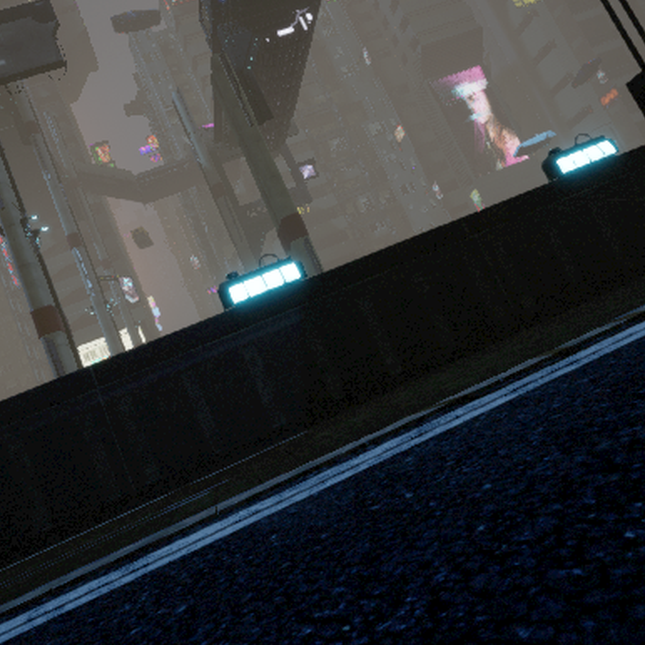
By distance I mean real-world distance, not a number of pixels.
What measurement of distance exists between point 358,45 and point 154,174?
115ft

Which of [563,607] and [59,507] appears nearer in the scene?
[563,607]

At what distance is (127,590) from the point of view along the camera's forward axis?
2.83 metres

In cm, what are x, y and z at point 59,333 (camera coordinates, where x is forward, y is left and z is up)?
(1958, 1004, -41)

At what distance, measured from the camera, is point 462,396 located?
14.7 ft

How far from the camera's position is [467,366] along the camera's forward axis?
6855mm

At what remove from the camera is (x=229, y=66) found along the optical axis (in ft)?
71.7

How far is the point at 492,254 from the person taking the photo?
332 inches

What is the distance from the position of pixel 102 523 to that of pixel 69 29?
261ft

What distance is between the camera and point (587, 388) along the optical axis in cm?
305

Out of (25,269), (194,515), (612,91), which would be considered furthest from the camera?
(612,91)

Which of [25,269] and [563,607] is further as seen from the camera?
[25,269]

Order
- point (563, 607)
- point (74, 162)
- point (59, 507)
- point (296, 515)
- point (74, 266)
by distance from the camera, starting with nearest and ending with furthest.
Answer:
point (563, 607) → point (296, 515) → point (59, 507) → point (74, 162) → point (74, 266)

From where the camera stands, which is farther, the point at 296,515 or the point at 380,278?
the point at 380,278

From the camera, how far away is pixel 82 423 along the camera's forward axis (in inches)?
271

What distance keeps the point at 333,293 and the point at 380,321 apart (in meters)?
0.80

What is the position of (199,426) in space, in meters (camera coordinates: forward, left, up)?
(7.17, 1.68, -1.41)

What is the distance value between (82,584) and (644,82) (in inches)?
402

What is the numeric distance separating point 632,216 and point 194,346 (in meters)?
7.26

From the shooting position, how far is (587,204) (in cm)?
890

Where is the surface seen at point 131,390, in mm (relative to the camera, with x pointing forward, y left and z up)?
(7085, 2605, -911)

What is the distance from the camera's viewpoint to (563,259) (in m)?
8.64

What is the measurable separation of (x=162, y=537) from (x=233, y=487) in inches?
47.7
